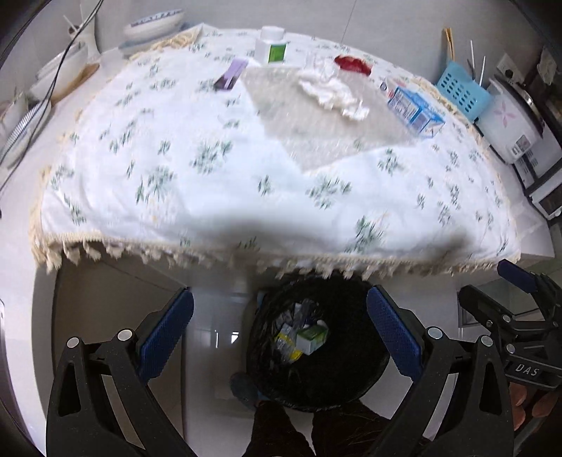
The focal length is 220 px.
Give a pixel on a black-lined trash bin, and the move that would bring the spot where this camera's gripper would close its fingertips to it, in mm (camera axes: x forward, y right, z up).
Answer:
(367, 384), offset (192, 174, -268)

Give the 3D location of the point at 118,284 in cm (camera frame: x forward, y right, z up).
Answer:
(33.6, -32.1, -10.8)

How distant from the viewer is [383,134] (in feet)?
0.80

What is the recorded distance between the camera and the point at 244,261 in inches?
8.17

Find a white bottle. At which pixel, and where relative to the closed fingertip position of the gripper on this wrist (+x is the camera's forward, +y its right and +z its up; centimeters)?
(272, 47), offset (11.8, -1.0, 32.1)

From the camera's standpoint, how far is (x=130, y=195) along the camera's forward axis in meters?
0.16

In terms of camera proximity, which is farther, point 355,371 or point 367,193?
point 355,371

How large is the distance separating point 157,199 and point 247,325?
862 millimetres

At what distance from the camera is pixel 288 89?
251 millimetres

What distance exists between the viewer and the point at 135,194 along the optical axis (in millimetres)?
161

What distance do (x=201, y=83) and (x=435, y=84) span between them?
68.3cm

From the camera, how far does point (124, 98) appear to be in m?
0.21

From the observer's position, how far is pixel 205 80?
24.2cm

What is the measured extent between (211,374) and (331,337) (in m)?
0.62

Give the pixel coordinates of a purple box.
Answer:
[231,73]

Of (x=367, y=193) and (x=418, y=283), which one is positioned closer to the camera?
(x=367, y=193)

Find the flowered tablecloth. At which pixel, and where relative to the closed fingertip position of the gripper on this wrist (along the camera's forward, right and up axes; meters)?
(245, 168), offset (0.058, -0.030, 0.091)

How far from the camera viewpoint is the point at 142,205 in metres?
0.16

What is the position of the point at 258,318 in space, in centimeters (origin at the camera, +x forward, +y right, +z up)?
(33.6, -3.4, -14.4)

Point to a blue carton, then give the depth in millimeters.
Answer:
(415, 107), 235 millimeters

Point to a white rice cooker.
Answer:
[509, 119]

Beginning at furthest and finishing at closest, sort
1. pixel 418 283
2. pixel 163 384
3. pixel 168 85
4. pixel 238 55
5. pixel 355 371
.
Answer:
1. pixel 418 283
2. pixel 163 384
3. pixel 355 371
4. pixel 238 55
5. pixel 168 85

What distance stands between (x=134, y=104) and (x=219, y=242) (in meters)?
0.24
